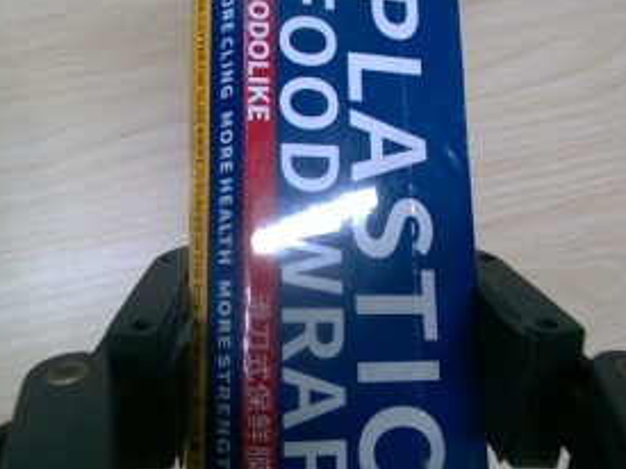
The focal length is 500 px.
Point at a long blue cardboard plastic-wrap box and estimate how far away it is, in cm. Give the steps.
Pixel: (340, 206)
Endpoints: (192, 250), (474, 250)
Apparent span = 474 - 192 = 282 px
Real span ≈ 4.9 cm
Depth = focal length · real span / apparent span = 500 · 4.9 / 282 = 8.7 cm
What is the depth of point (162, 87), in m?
0.230
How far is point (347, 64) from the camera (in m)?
0.090
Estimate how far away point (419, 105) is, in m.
0.091
